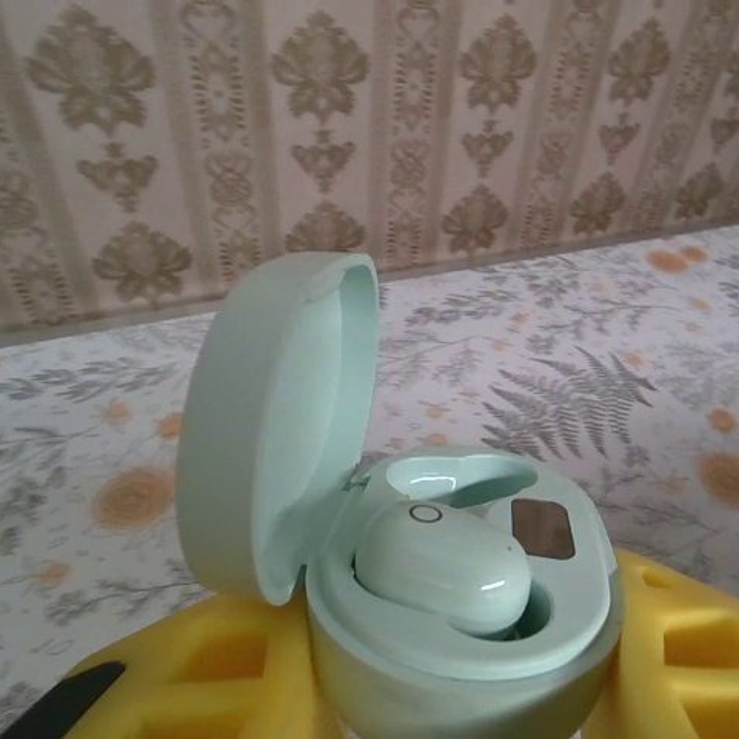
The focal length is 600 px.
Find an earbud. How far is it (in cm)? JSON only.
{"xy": [433, 558], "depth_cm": 6.7}
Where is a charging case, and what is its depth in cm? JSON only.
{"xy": [276, 504], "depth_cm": 8.0}
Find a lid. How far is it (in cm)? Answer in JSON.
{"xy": [237, 522], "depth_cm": 5.9}
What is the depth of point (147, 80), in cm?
37.7
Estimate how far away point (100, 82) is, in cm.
36.7
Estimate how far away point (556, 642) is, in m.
0.062
